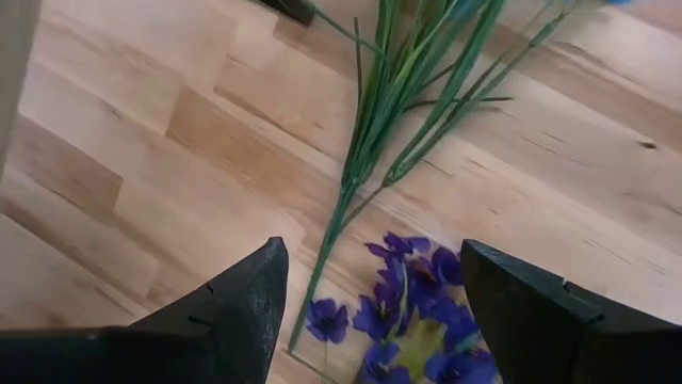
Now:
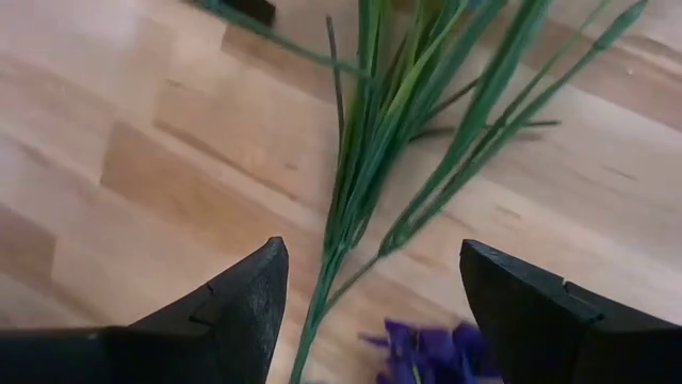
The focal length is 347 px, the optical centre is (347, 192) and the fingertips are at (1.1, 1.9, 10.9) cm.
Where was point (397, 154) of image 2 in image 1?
[397, 114]
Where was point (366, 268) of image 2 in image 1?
[367, 201]
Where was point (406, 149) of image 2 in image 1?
[403, 113]
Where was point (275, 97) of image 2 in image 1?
[310, 73]
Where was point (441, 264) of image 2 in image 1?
[425, 201]
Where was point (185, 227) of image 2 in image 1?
[232, 172]
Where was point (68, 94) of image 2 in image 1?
[145, 64]
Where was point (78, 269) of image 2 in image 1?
[138, 204]
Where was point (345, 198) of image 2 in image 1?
[360, 144]
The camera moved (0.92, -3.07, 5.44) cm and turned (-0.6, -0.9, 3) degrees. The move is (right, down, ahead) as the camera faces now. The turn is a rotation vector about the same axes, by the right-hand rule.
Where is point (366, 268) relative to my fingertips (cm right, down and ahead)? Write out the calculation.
In image 1: (367, 201)
Lens distortion: small
Corrected for the turn = (367, 201) rotated by (0.6, 0.9, -3) degrees = (373, 196)
Shift in y = 196 - 268 = -72 px
Pixels from centre = 196 - 192 = 4 px
Depth = (focal length × move down - pixels from centre × move ahead) / shift = (347 × (-3.07) - 4 × 5.44) / (-72) = (-1065.29 - 21.76) / (-72) = -1087.05 / (-72) = 15.1 cm
Right of the camera = (x - centre x) × depth / focal length = (366 - 347) × 15.1 / 347 = 0.8 cm
Down from the camera = (y - centre y) × depth / focal length = (268 - 192) × 15.1 / 347 = 3.3 cm
From the fingertips = (right, down, depth) - fingertips = (0.8, 3.3, 15.1) - (1.1, 1.9, 10.9) = (-0.3, 1.4, 4.2) cm
Between the fingers? no
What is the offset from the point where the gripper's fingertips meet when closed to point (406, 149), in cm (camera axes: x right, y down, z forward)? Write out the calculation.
In image 1: (403, 113)
Lens distortion: small
Corrected for the turn = (403, 113) rotated by (0.6, 0.9, -3) degrees = (404, 106)
Shift in y = 106 - 149 = -43 px
Pixels from centre = 106 - 192 = -86 px
Depth = (focal length × move down - pixels from centre × move ahead) / shift = (347 × (-3.07) - (-86) × 5.44) / (-43) = (-1065.29 - (-467.84)) / (-43) = -597.45 / (-43) = 13.9 cm
Right of the camera = (x - centre x) × depth / focal length = (406 - 347) × 13.9 / 347 = 2.4 cm
Down from the camera = (y - centre y) × depth / focal length = (149 - 192) × 13.9 / 347 = -1.7 cm
From the fingertips = (right, down, depth) - fingertips = (2.4, -1.7, 13.9) - (1.1, 1.9, 10.9) = (1.3, -3.6, 3.0) cm
Between the fingers? no
